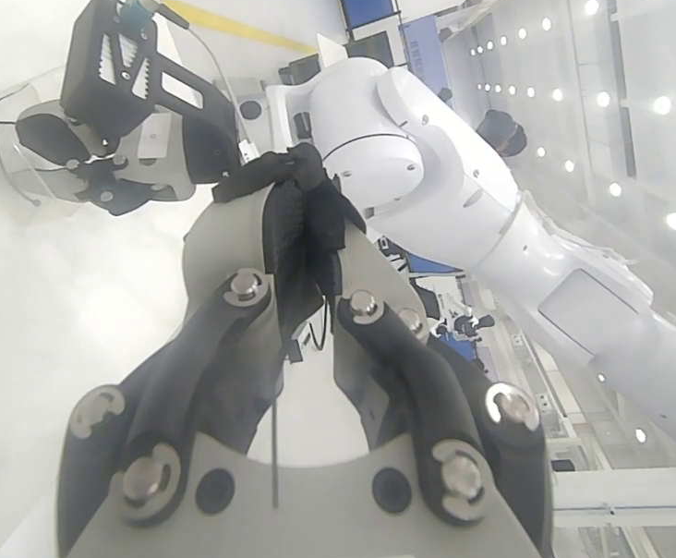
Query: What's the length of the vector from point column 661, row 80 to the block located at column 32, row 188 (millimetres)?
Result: 5805 mm
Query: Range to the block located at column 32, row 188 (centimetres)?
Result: 29.9 cm
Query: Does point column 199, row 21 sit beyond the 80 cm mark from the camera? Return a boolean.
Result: true
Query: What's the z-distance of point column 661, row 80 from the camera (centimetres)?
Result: 427.1 cm
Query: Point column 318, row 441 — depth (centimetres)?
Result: 257.6 cm
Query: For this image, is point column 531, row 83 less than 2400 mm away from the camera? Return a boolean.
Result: false
